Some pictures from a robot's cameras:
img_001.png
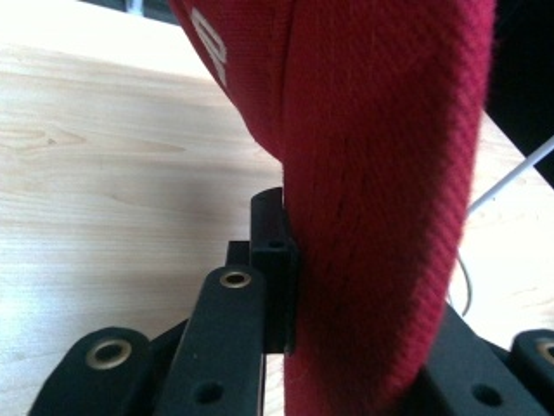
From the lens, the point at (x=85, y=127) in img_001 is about 26 centimetres away.
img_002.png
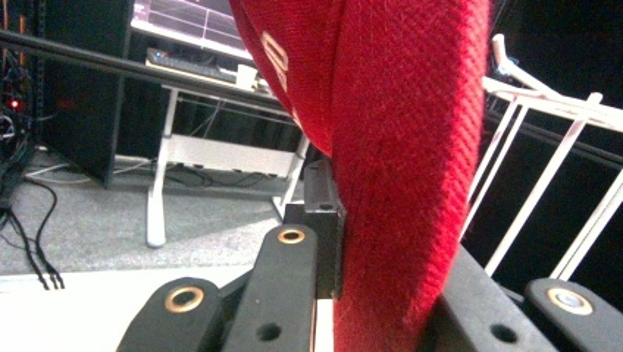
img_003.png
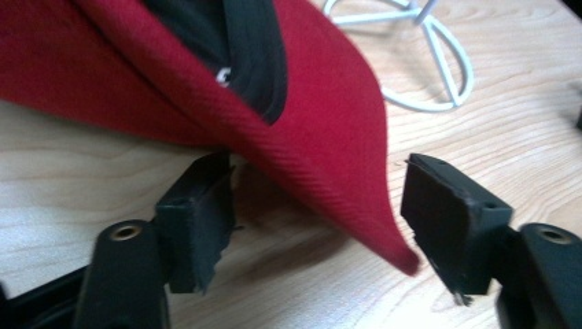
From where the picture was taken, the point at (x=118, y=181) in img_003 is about 13 centimetres away.
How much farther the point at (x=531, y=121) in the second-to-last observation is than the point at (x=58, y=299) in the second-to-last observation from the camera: 86 centimetres.
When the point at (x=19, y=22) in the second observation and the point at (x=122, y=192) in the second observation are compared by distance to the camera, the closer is the point at (x=19, y=22) in the second observation.
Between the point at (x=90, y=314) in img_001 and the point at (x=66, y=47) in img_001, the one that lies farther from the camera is the point at (x=66, y=47) in img_001.
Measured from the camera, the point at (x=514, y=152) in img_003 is 23 centimetres away.
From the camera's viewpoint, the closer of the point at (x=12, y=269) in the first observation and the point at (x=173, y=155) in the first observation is the point at (x=12, y=269) in the first observation.
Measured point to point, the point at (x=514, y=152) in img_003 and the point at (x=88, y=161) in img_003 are 28 centimetres apart.
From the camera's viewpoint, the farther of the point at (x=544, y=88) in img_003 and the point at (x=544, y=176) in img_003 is the point at (x=544, y=88) in img_003.
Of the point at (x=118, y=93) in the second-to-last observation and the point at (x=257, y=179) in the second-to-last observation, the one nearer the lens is the point at (x=118, y=93) in the second-to-last observation.
